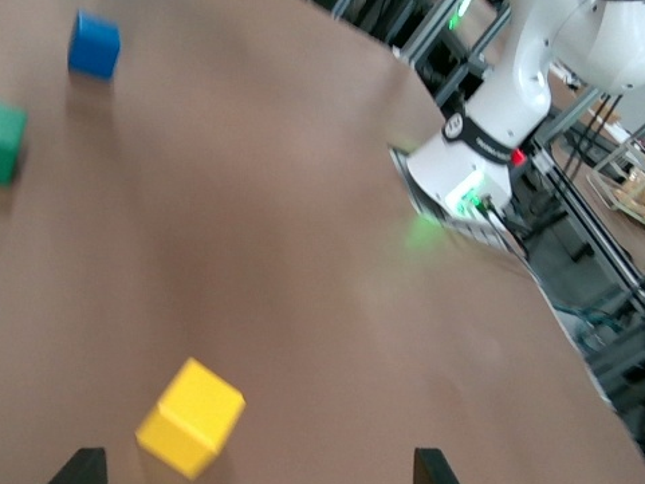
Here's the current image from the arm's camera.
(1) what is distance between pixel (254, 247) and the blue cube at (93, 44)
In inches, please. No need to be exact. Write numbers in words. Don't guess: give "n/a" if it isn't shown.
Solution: twelve inches
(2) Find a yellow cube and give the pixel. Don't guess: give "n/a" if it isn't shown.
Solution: (192, 417)
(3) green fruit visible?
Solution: no
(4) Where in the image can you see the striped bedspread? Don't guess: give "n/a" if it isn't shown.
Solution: n/a
